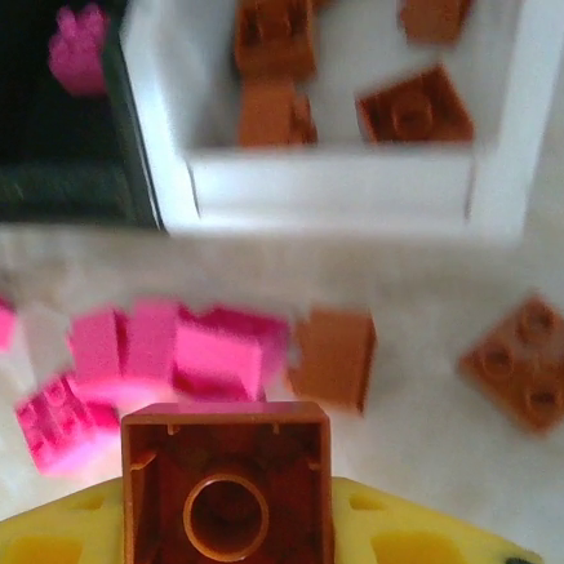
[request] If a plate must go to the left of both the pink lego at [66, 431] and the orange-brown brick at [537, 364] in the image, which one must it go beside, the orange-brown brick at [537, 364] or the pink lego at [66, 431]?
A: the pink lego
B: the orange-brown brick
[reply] A
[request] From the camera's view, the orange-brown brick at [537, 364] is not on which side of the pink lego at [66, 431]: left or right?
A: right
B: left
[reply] B
